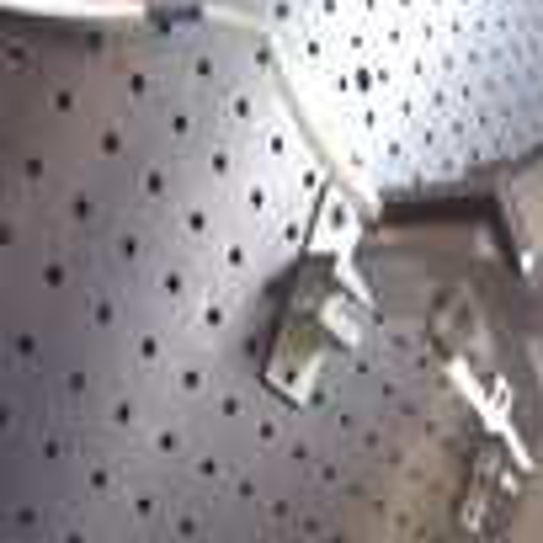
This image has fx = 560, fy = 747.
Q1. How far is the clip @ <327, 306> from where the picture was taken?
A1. About 26.5 cm.

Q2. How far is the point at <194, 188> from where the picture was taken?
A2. About 25.3 cm.

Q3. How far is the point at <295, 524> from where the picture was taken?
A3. About 29.4 cm.

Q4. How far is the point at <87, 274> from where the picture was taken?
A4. About 22.5 cm.

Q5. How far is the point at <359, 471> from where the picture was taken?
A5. About 32.0 cm.

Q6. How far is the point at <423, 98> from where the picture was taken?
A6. About 34.5 cm.

